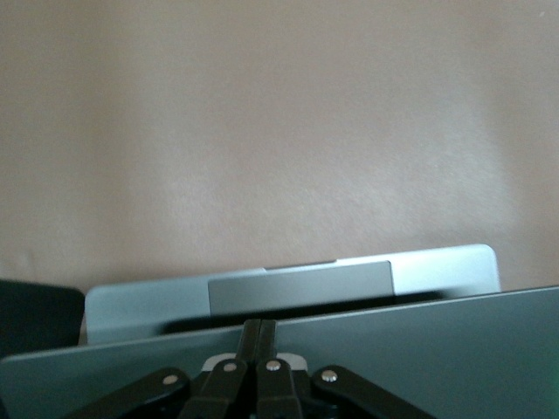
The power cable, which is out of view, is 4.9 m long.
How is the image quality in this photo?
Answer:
The picture is slightly soft and grainy, with a gentle sheen on the beige surface.
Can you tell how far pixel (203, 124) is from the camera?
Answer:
25.7 cm
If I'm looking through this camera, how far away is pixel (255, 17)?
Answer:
26.8 cm
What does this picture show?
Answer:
A black gripper at the bottom edge is in front of a smooth grey-green panel, with a silver object that looks like part of a laptop behind it and a plain beige surface beyond.
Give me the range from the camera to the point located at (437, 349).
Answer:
15.2 cm
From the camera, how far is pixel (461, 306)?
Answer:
15.3 cm
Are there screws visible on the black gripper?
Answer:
Yes, there are.
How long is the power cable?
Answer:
4.9 m
